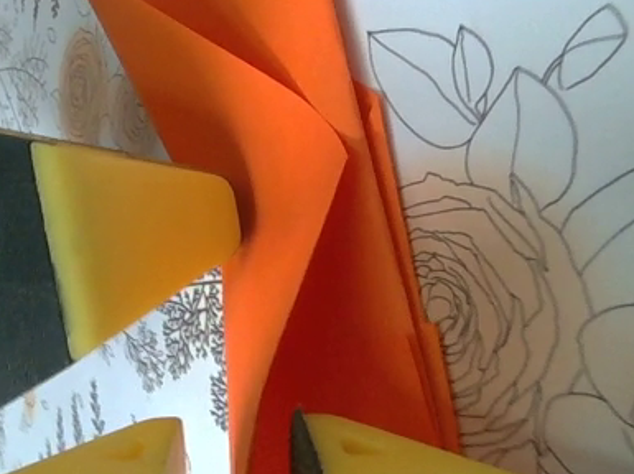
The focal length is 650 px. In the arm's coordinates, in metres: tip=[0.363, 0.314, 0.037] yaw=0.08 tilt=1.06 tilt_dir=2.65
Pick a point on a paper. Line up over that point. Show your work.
Paper: pixel (279, 183)
Going straight down, the gripper lands at: (343, 419)
Gap right in the picture ~ -0.012 m
Gap up in the picture ~ 0.039 m
Picture right, in the arm's axes = (cos(yaw), sin(yaw)) = (cos(0.08), sin(0.08)) = (0.997, 0.080)
Picture up, in the arm's axes = (-sin(yaw), cos(yaw)) = (-0.080, 0.997)
Move = gap right * picture right + gap up * picture up = -0.012 * (0.997, 0.080) + 0.039 * (-0.080, 0.997) = (-0.015, 0.038) m
Target = tip + move = (0.363, 0.314) + (-0.015, 0.038) = (0.348, 0.352) m
Length of the move = sqrt((-0.015)**2 + 0.038**2) = 0.041 m
Lined up before moving (within 0.02 m)? 0.041 >= 0.02, so no
